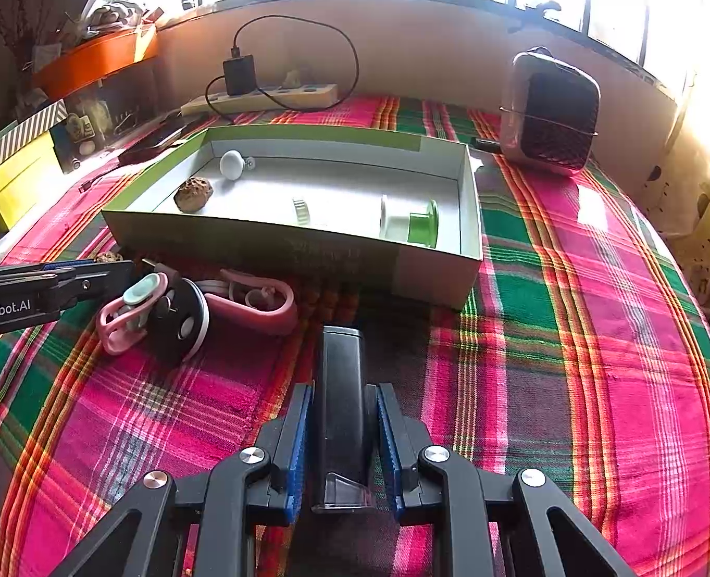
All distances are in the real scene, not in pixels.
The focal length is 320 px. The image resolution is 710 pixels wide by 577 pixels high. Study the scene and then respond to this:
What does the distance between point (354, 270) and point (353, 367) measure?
6.1 centimetres

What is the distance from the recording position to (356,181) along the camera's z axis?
0.244m

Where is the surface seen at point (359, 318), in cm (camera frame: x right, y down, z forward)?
(0.2, 1.5, 15.5)

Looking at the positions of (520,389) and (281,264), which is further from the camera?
(281,264)

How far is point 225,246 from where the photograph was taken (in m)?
0.165

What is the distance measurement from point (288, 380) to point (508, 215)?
203mm

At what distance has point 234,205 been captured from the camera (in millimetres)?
222

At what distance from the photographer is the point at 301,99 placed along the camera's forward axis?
0.405 meters

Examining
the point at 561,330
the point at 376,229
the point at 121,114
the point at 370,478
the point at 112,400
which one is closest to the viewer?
the point at 370,478

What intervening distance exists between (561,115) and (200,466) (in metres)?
0.398

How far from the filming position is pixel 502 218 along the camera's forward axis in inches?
8.82

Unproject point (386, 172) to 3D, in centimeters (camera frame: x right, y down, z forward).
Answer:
(2.7, -9.8, 25.6)

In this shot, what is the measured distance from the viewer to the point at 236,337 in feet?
0.479

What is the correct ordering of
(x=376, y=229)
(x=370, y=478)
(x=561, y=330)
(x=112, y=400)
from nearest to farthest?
(x=370, y=478) → (x=112, y=400) → (x=561, y=330) → (x=376, y=229)

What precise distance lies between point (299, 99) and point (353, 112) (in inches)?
3.28

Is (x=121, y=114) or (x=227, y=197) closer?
(x=227, y=197)

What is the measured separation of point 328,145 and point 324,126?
0.70 inches

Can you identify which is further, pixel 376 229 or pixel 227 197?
pixel 227 197

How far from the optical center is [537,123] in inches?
10.06

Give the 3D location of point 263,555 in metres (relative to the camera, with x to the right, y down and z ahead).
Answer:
(-0.031, 0.094, 0.080)

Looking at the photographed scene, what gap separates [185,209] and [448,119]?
0.379m

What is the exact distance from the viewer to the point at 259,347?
14.3 cm

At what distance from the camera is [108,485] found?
87mm
